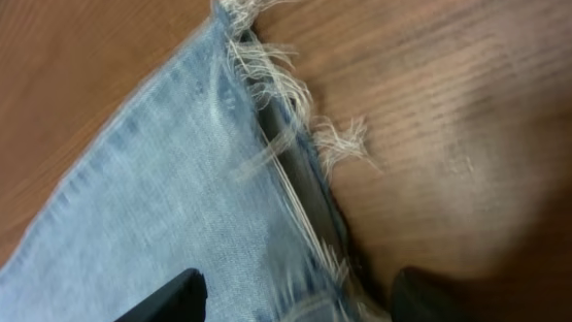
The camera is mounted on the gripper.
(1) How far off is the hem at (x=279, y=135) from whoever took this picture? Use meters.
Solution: 0.12m
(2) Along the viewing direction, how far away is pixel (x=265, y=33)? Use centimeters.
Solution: 12cm
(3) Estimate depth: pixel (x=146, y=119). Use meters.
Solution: 0.16m
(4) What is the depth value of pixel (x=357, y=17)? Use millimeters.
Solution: 98mm
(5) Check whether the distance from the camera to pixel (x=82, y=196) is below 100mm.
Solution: nope
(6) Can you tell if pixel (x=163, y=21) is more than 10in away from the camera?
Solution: nope
